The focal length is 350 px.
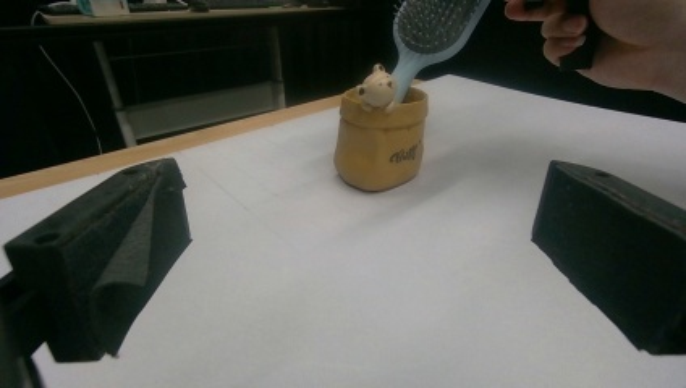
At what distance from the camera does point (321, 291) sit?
8.44 inches

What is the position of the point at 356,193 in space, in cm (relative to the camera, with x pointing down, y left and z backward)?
(-0.1, -1.2, -31.5)

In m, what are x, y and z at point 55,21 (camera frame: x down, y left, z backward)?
(-0.474, 0.787, -0.955)

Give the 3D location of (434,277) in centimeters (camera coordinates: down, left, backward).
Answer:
(5.3, -5.8, -22.5)

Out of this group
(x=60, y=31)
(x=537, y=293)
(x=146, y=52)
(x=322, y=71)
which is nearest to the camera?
(x=537, y=293)

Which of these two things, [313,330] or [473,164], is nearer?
[313,330]

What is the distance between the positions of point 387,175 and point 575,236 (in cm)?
23.4

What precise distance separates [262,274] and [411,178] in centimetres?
17.0

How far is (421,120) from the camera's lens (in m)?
0.304

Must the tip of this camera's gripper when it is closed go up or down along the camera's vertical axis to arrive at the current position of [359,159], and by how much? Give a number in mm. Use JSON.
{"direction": "up", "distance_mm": 26}

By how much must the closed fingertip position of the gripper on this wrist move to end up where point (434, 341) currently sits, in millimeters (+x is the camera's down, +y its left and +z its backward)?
(82, -43, -77)

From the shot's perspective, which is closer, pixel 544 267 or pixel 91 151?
pixel 544 267

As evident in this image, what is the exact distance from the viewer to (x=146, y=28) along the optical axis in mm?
933

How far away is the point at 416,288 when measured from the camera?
21.7 cm

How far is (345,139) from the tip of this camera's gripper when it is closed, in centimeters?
20.1

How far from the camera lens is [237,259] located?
0.238m

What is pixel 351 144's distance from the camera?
0.300 m

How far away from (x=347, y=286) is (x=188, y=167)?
22.9cm

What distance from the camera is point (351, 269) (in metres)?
0.231

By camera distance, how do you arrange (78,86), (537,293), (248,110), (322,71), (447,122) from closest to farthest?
1. (537,293)
2. (447,122)
3. (78,86)
4. (248,110)
5. (322,71)

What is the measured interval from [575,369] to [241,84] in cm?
190.9

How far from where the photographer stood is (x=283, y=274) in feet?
0.744

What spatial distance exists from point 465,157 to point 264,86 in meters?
1.642

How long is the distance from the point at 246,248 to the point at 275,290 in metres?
0.048

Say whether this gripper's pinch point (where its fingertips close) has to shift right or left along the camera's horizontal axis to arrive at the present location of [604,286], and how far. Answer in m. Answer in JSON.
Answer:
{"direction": "right", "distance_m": 0.045}

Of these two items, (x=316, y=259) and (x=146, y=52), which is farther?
(x=146, y=52)

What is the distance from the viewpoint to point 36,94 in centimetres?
122.9
